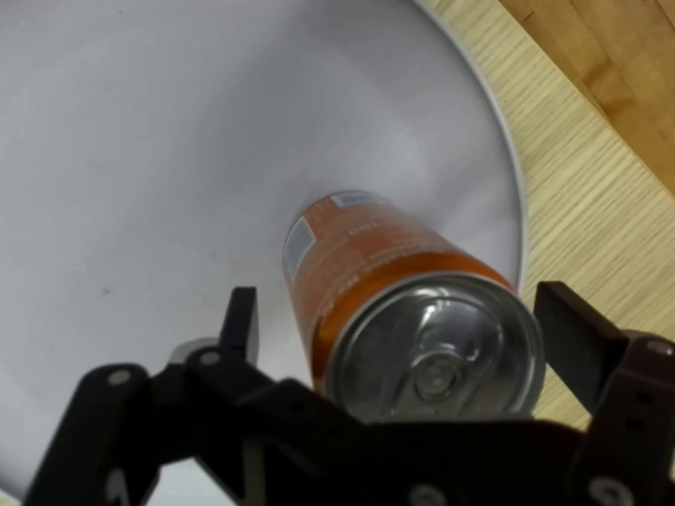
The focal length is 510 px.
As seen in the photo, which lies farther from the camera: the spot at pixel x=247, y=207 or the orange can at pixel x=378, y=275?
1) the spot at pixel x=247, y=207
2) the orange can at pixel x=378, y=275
1)
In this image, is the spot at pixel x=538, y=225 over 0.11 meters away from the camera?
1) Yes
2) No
1)
